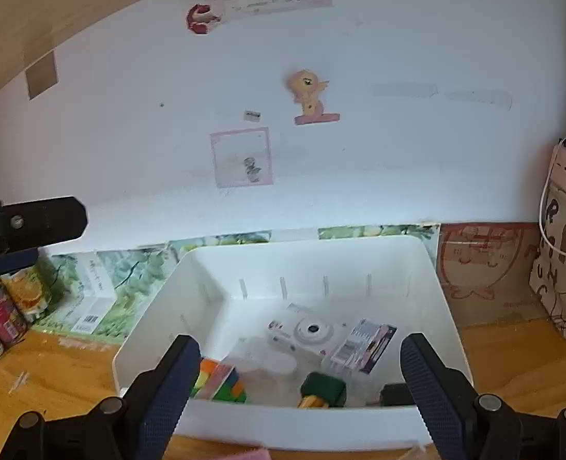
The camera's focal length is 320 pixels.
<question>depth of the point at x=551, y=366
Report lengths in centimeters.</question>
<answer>The point at x=551, y=366 sits about 23.9 cm away.</answer>
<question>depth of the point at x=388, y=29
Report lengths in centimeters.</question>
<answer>The point at x=388, y=29 sits about 28.0 cm away.</answer>
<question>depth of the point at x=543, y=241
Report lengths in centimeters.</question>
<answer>The point at x=543, y=241 sits about 31.7 cm away.</answer>
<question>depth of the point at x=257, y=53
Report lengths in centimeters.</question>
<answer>The point at x=257, y=53 sits about 31.5 cm away.</answer>
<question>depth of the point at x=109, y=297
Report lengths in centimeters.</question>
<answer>The point at x=109, y=297 sits about 51.1 cm away.</answer>
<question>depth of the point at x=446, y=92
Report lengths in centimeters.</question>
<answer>The point at x=446, y=92 sits about 30.0 cm away.</answer>
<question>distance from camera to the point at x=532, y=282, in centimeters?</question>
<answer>Around 35.4 cm.</answer>
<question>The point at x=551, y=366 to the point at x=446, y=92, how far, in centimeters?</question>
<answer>Around 33.5 cm.</answer>
